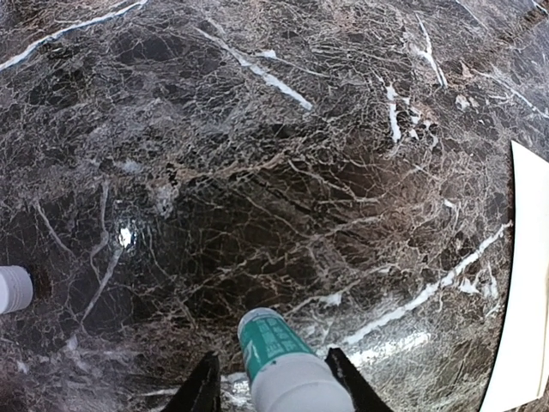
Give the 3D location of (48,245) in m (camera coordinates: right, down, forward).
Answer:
(-0.113, 0.020, 0.122)

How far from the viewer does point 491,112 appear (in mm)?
179

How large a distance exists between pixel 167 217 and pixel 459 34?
27.1 centimetres

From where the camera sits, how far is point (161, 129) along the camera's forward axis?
0.14 m

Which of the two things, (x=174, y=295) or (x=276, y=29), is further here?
(x=276, y=29)

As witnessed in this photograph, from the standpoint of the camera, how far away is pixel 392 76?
0.17 metres

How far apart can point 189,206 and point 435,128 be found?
15.7 cm

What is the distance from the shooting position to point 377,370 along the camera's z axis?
138 mm

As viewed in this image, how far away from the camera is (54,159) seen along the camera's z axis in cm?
12.9

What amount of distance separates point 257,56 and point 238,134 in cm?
5.1

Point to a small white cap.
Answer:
(12, 288)

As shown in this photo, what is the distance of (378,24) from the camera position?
17.3 centimetres

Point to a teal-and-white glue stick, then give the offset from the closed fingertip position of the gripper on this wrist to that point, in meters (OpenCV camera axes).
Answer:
(279, 356), offset (0.001, -0.012, -0.017)

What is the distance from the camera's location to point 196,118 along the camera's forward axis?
14.3 centimetres

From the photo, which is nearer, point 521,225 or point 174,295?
point 174,295

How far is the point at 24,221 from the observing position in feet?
0.40

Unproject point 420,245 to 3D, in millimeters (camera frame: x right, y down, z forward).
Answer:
(87, 22, 151)

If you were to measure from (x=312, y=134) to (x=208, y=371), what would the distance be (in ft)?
0.40

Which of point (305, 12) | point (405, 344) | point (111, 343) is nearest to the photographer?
point (111, 343)
